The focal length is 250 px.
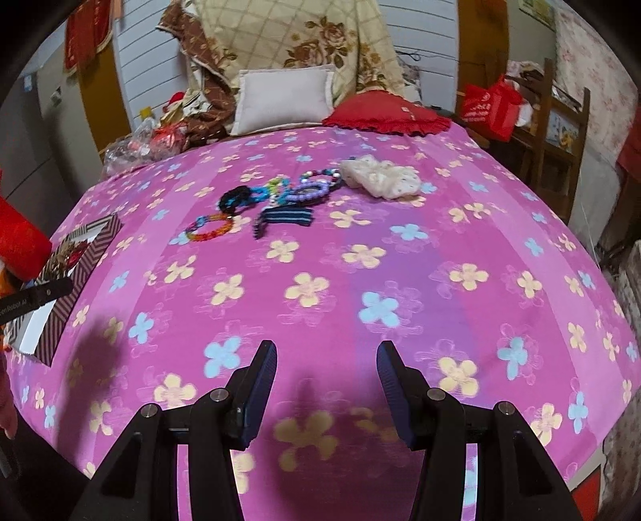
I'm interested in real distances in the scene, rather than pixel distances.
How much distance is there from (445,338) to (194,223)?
14.06 inches

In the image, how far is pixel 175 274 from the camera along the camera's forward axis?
0.265 m

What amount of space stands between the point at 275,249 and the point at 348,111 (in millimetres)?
658

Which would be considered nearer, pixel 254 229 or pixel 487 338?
pixel 487 338

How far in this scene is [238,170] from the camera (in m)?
0.457

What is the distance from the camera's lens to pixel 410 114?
21.68 inches

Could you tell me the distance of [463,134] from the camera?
57.1 cm

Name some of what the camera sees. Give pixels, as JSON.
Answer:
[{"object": "folded floral quilt", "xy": [289, 44]}, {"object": "wooden chair", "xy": [557, 132]}]

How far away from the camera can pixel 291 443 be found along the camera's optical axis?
0.144 m

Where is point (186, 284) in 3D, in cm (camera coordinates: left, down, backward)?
(15.5, 0.0, -25.2)

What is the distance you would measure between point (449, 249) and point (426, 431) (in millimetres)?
244

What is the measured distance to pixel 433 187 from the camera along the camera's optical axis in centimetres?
35.7

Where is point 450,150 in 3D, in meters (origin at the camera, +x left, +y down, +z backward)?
(-0.322, -0.337, -0.491)

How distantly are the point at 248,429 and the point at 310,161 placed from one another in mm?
483

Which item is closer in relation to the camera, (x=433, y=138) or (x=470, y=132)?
(x=433, y=138)

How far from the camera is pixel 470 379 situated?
0.161 metres

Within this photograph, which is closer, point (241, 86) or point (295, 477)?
point (295, 477)

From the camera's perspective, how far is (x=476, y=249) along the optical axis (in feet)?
0.843
